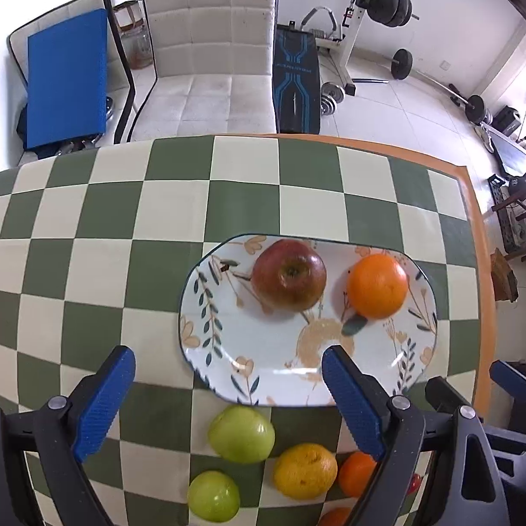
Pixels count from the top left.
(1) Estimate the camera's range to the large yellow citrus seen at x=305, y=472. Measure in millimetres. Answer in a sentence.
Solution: From where the picture was taken, the large yellow citrus seen at x=305, y=472 is about 175 mm away.
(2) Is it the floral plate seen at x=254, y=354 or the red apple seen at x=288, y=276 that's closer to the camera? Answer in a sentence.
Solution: Between the red apple seen at x=288, y=276 and the floral plate seen at x=254, y=354, the nearer to the camera turns out to be the red apple.
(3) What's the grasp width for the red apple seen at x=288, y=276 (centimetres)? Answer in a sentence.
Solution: From the image, the width of the red apple seen at x=288, y=276 is estimated at 6.0 cm.
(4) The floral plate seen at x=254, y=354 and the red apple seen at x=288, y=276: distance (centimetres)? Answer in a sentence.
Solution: Measured in 3D, the distance from the floral plate seen at x=254, y=354 to the red apple seen at x=288, y=276 is 8.8 cm.
